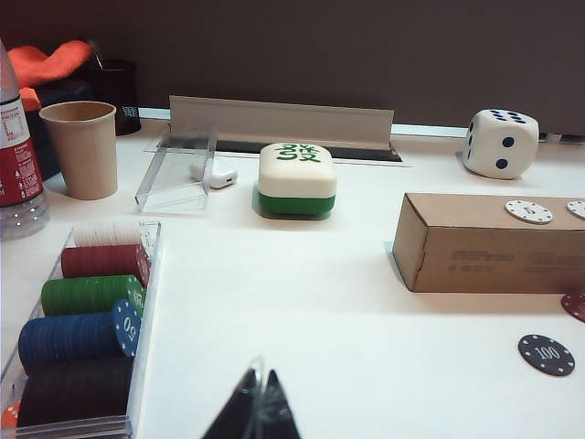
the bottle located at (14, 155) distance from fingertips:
37 centimeters
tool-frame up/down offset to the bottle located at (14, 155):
5 centimeters down
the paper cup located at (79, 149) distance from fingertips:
42 centimeters
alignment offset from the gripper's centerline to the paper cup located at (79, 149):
22 centimeters left / 7 centimeters down
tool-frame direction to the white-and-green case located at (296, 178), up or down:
down
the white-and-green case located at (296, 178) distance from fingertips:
35 centimeters
